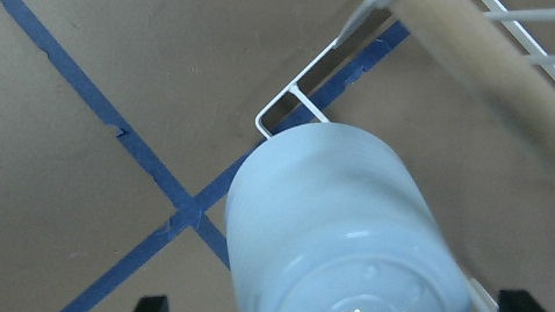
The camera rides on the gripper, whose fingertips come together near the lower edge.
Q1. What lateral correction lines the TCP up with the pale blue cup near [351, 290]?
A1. 0.3 cm to the right

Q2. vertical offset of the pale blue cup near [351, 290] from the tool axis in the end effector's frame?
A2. 1.8 cm up

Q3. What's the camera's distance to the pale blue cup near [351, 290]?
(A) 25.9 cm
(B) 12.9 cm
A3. B

